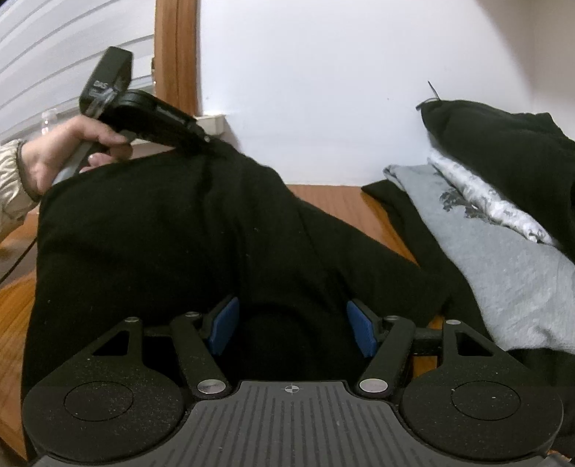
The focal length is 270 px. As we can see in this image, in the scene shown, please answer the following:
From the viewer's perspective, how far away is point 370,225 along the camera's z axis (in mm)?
305

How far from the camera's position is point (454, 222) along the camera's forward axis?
0.237 metres

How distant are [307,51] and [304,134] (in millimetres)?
129

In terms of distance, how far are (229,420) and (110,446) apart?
0.083 ft

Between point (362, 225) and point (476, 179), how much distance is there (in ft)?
0.486

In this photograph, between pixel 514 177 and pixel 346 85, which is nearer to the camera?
pixel 514 177

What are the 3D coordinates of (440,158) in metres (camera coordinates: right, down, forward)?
(0.218, -0.109, 0.346)

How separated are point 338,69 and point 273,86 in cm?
9.8

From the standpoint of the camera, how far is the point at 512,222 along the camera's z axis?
0.605 feet

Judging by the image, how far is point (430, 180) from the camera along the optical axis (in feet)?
1.068

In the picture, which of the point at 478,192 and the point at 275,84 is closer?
the point at 478,192

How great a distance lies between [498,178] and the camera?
21.5 cm

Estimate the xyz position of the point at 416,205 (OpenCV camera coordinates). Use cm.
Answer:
(14.6, -3.3, 29.0)

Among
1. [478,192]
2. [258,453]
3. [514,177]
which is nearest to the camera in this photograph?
[258,453]

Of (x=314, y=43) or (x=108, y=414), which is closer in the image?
(x=108, y=414)

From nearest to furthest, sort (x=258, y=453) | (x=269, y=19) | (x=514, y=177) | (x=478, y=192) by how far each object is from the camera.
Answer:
(x=258, y=453) < (x=514, y=177) < (x=478, y=192) < (x=269, y=19)

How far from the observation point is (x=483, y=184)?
245 mm

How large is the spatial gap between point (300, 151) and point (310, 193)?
0.224 ft

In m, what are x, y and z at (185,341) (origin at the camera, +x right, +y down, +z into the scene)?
(-0.031, 0.033, 0.077)

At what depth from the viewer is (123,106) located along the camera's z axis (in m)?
0.211

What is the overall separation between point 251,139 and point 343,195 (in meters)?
0.160

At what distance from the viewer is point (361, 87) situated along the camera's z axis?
358 millimetres

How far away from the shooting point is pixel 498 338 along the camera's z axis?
11.9cm
